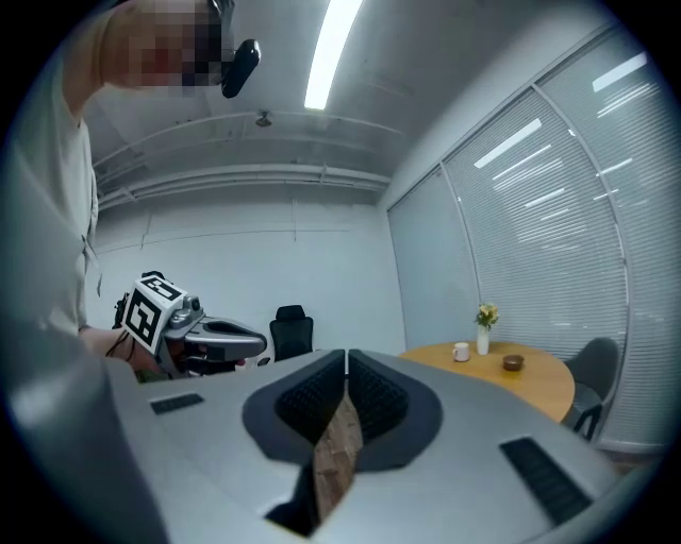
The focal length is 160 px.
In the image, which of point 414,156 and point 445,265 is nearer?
point 445,265

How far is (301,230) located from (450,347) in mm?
2138

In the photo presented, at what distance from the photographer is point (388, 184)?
2153 mm

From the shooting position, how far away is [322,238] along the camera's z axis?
7.266 ft

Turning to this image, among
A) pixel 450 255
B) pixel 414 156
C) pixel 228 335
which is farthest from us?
pixel 414 156

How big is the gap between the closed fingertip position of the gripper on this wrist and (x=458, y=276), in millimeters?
1571

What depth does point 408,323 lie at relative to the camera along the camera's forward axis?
2010 mm

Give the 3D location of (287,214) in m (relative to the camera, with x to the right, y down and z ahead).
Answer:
(-0.837, -0.822, 2.148)

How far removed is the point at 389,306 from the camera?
222.0 centimetres

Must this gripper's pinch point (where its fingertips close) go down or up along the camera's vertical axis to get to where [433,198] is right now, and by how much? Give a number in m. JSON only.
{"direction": "up", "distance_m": 0.820}

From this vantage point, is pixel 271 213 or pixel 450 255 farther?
pixel 271 213

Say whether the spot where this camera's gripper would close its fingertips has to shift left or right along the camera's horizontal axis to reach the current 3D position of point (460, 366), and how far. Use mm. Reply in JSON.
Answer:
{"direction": "right", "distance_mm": 636}

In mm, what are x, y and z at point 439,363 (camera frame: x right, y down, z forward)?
(547, 543, 787)

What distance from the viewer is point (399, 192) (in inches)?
77.43

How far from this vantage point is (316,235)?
2200 mm

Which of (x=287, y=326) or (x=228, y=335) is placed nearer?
(x=228, y=335)

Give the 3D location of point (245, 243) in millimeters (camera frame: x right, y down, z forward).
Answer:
(-1343, -368, 1914)

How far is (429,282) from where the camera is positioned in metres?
1.64

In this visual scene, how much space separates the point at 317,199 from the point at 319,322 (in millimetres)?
1797

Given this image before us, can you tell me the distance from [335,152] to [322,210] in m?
1.06

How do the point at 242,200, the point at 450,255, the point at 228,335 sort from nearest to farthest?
1. the point at 228,335
2. the point at 450,255
3. the point at 242,200

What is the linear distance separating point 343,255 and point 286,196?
4.079 ft

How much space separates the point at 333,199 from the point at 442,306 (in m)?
2.11

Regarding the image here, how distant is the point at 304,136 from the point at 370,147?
0.98 metres

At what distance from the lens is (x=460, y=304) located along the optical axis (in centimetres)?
127.6

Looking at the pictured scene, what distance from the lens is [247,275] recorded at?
185.1cm

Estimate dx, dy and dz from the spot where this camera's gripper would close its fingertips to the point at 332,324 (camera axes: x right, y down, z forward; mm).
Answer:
(-172, 636, 1908)
